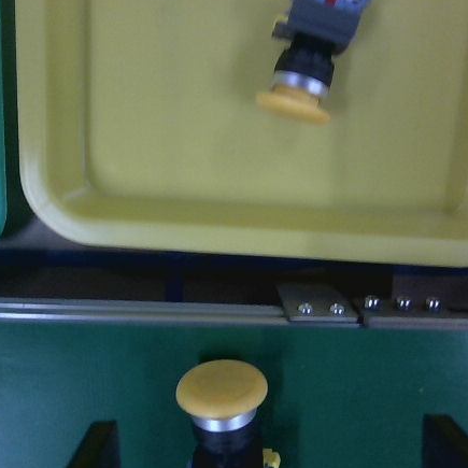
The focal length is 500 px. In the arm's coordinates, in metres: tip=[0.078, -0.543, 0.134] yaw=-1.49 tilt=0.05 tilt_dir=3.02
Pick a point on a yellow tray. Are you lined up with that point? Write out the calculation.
Yellow tray: pixel (150, 151)
Going straight down, the gripper lands at: (257, 348)
Gap right in the image ≈ -0.056 m
Gap up in the image ≈ 0.093 m
Image right, in the arm's axes = (cos(yaw), sin(yaw)) = (cos(-1.49), sin(-1.49)) = (0.081, -0.997)
Image up, in the arm's axes = (-sin(yaw), cos(yaw)) = (0.997, 0.081)
Move = gap right × image right + gap up × image up = -0.056 × (0.081, -0.997) + 0.093 × (0.997, 0.081) = (0.088, 0.063) m
Goal = tip + move = (0.078, -0.543) + (0.088, 0.063) = (0.166, -0.480) m
Distance to move = √(0.088² + 0.063²) = 0.108 m
Lined up (within 0.02 m)? 0.108 ≥ 0.02, so no
